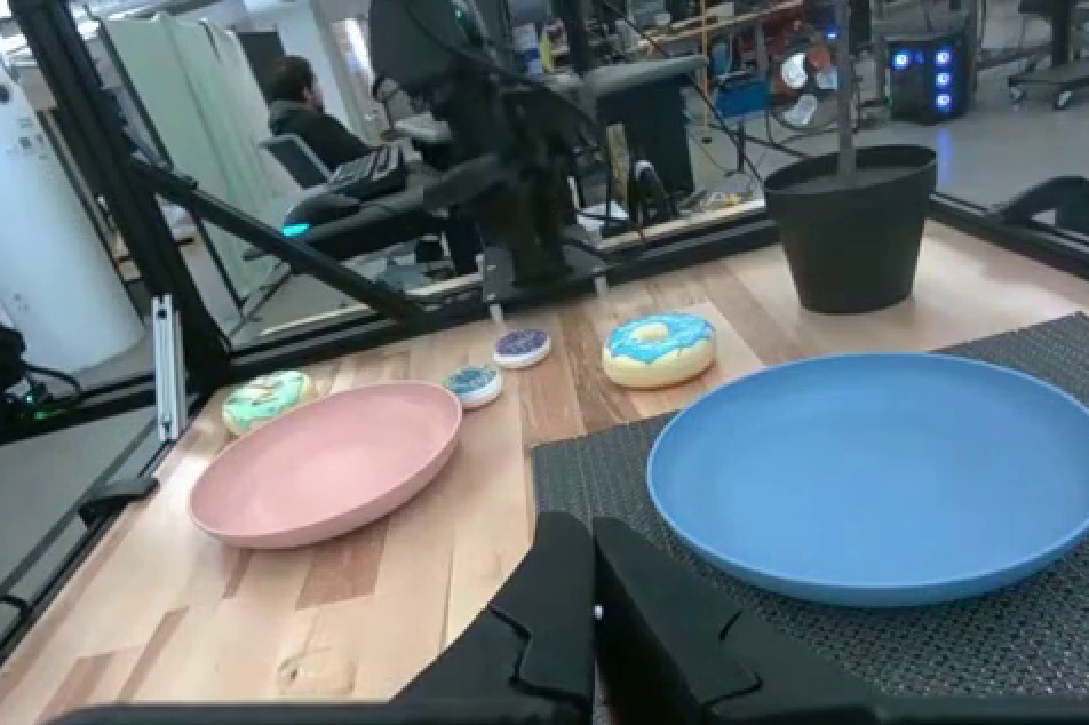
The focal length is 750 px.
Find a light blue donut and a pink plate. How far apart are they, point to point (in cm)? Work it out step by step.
Light blue donut: at (689, 330), depth: about 52.9 cm
Pink plate: at (339, 460), depth: about 53.9 cm
Difference across the image: about 26.7 cm
Depth difference = 53.9 - 52.9 = 1.0 cm
Straight-line distance = sqrt(difference across the image^2 + depth difference^2) = sqrt(26.7^2 + 1.0^2) = 26.7 cm
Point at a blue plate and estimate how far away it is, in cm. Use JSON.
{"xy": [872, 479], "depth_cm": 36.1}
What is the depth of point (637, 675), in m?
0.079
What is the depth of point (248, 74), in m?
3.294
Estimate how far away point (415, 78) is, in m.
0.533
